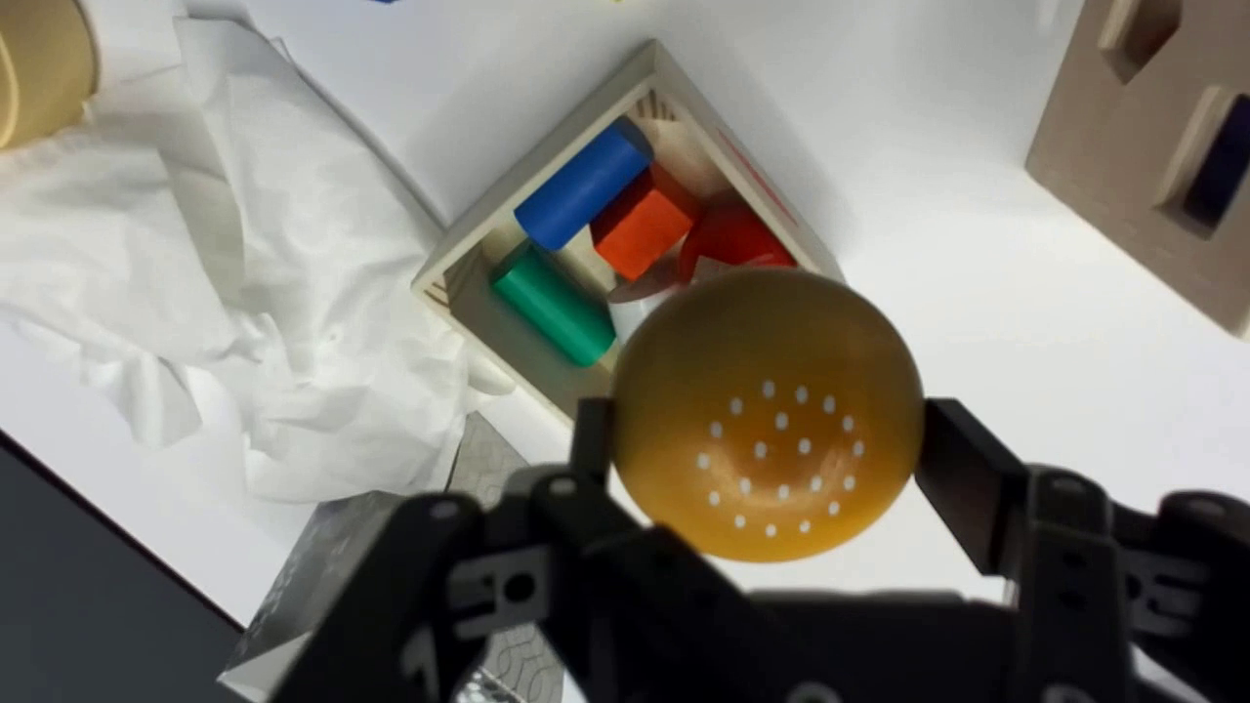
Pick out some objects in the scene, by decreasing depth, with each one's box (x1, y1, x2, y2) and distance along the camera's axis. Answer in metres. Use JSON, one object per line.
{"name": "white cylinder", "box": [606, 259, 682, 344], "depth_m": 0.337}
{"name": "green cylinder", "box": [491, 242, 615, 367], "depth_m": 0.335}
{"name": "crumpled white tissue", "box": [0, 20, 469, 501], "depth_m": 0.329}
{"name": "red round object", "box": [679, 202, 797, 283], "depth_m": 0.306}
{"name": "red block", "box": [591, 164, 702, 281], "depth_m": 0.305}
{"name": "blue cylinder", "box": [515, 117, 653, 251], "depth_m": 0.298}
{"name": "beige round container", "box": [0, 0, 96, 148], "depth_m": 0.273}
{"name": "wooden box", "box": [412, 42, 841, 421], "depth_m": 0.256}

